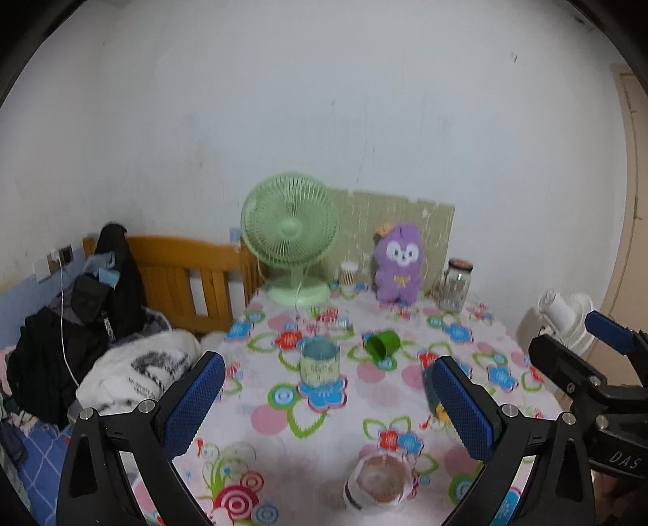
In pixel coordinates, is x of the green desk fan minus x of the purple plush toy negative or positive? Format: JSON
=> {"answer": "negative"}
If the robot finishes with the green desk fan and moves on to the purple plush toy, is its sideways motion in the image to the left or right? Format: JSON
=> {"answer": "right"}
